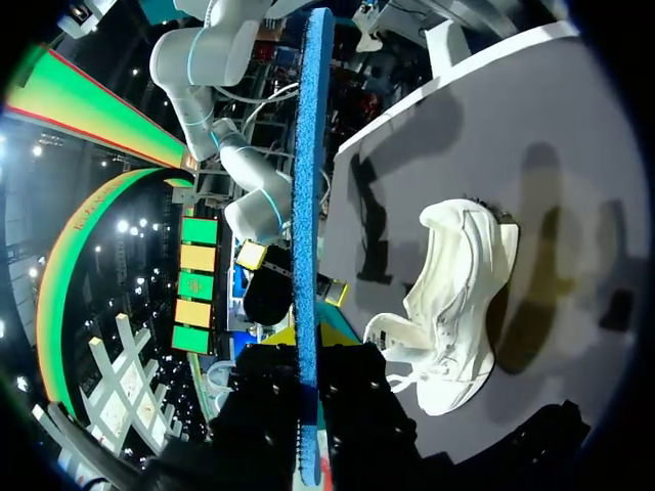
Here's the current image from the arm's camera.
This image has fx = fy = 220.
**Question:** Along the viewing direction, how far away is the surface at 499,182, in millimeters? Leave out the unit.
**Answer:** 202

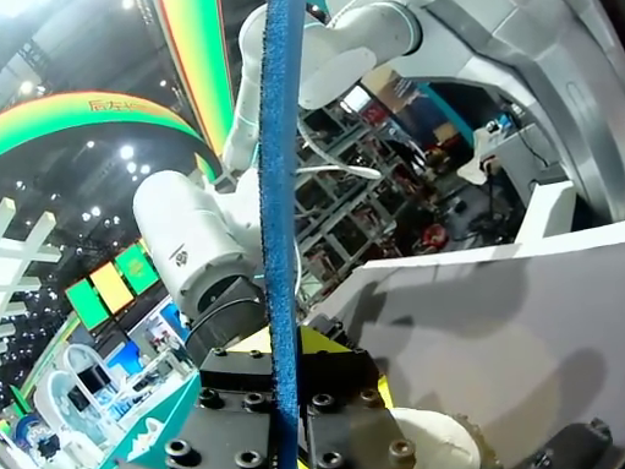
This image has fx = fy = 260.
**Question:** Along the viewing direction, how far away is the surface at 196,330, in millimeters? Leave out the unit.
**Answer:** 151

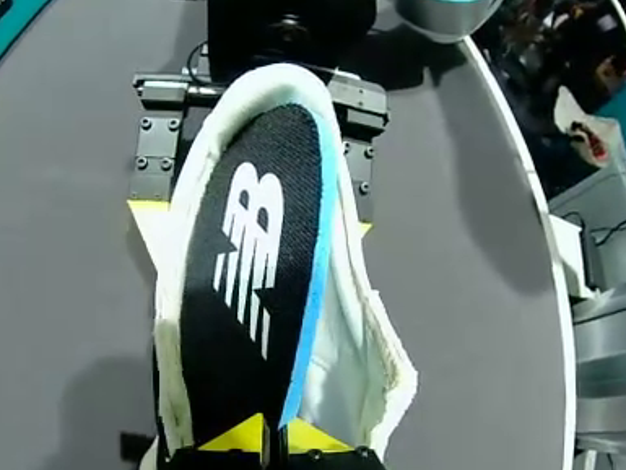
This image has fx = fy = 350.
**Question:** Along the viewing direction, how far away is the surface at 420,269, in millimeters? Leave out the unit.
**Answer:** 249

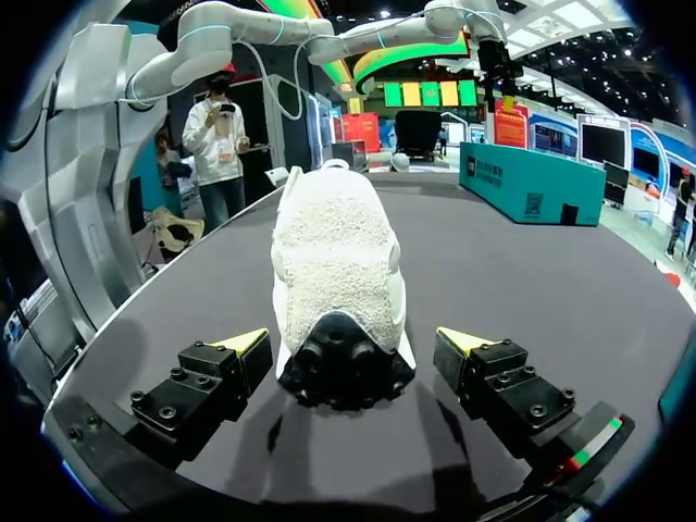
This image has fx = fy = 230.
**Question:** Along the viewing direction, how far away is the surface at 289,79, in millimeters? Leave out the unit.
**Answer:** 3940

